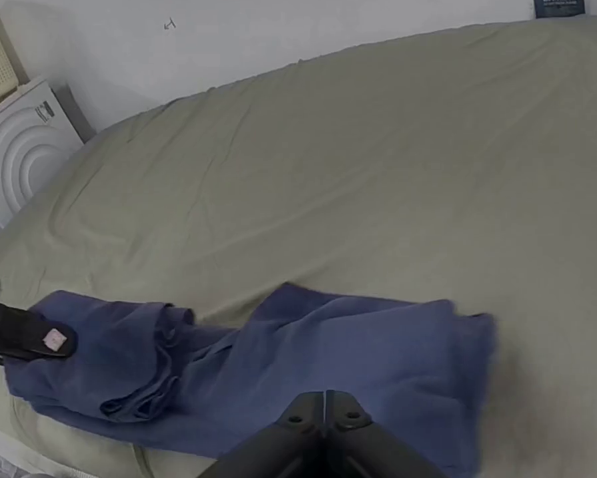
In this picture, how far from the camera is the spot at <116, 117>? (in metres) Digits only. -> 1.498
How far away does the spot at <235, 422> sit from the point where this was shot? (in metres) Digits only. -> 0.262
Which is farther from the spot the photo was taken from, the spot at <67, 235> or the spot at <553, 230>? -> spot at <67, 235>
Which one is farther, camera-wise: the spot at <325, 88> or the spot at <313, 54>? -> spot at <313, 54>
